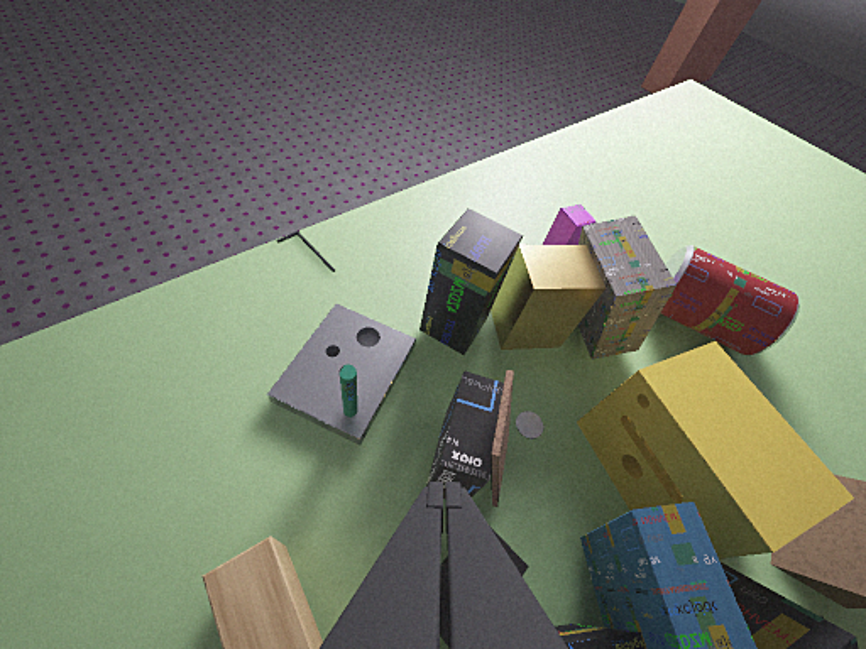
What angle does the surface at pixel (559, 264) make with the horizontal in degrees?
0

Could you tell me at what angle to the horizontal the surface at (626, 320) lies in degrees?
90

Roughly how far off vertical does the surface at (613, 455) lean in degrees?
0

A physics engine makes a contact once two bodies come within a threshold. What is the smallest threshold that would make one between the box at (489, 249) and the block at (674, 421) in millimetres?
115

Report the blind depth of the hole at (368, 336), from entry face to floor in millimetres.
10

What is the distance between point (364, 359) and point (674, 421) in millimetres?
232

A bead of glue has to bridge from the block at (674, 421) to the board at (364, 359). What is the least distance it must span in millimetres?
159

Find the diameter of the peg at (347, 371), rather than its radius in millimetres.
11

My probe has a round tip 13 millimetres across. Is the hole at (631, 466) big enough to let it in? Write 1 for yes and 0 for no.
1

